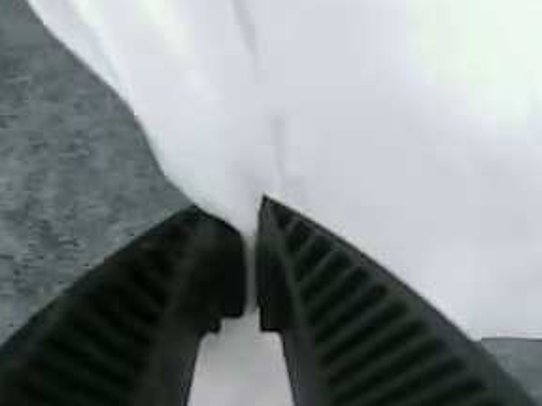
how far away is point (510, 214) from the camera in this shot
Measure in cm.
17.5 cm.

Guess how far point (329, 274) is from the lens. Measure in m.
0.118 m.

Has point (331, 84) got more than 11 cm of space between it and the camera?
Yes.

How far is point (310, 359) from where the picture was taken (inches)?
4.0 in.

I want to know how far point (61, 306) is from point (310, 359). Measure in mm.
31 mm.

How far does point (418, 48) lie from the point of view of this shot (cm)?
16.0 cm.

